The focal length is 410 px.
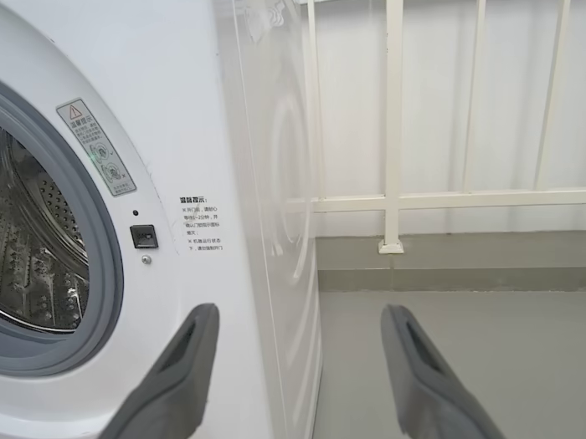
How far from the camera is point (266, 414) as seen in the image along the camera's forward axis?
0.41m

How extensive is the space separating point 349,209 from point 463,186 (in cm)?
36.0

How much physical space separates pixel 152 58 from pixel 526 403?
0.86 m

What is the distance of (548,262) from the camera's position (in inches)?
46.21

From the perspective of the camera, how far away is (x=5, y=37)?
34.2 cm

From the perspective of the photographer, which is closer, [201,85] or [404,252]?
[201,85]

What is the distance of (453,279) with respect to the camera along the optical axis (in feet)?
3.94

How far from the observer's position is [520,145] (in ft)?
4.24

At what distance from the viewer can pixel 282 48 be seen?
53.4 cm

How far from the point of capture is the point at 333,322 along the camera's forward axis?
1.10 meters

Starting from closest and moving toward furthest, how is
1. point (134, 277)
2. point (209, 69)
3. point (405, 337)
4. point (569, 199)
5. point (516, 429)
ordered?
point (405, 337) < point (209, 69) < point (134, 277) < point (516, 429) < point (569, 199)

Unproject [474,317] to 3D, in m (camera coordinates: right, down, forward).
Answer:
(0.479, 0.260, 1.068)

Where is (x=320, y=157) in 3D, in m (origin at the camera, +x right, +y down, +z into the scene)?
(0.082, -0.194, 1.363)

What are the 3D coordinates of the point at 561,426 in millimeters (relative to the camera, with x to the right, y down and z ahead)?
(490, 374, 697)

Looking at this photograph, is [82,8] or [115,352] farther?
[115,352]

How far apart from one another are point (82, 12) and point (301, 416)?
21.93 inches

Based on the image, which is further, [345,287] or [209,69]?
[345,287]

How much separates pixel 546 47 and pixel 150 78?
1.26 metres

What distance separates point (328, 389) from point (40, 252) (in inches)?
25.58

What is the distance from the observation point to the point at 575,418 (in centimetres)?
71.3

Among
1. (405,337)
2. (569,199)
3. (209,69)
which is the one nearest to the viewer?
(405,337)

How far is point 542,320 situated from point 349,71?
88.8 cm

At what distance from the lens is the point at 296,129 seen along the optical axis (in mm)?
632
